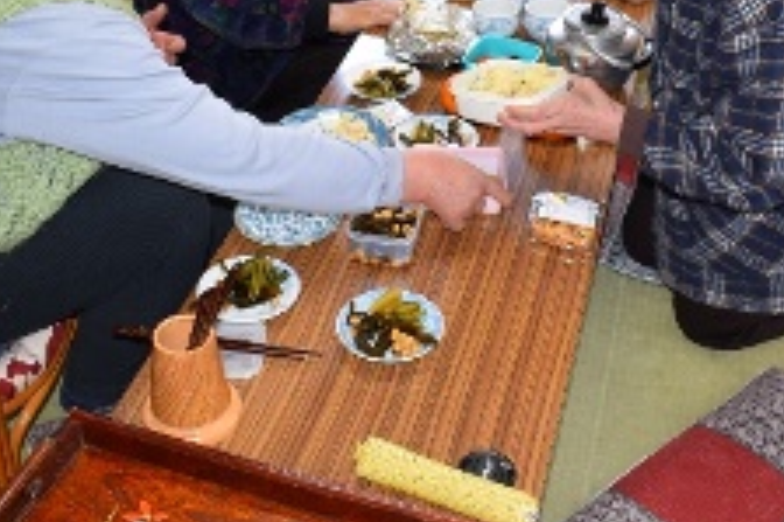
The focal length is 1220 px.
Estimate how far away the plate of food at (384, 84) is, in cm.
225.6
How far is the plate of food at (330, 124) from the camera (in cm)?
205.5
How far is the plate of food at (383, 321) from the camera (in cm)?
165.8
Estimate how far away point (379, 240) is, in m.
1.806
